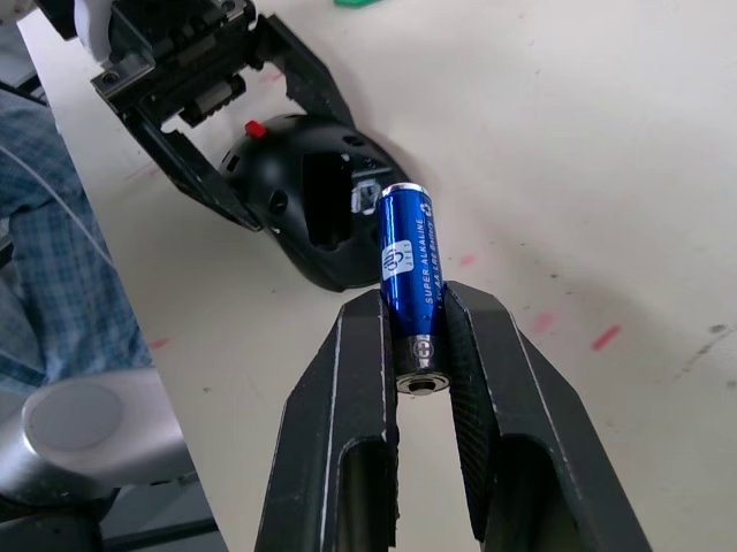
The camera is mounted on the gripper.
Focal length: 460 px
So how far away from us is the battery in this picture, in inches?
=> The camera is separated from the battery by 4.0 inches.
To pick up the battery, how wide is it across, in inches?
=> From the image, the width of the battery is estimated at 0.5 inches.
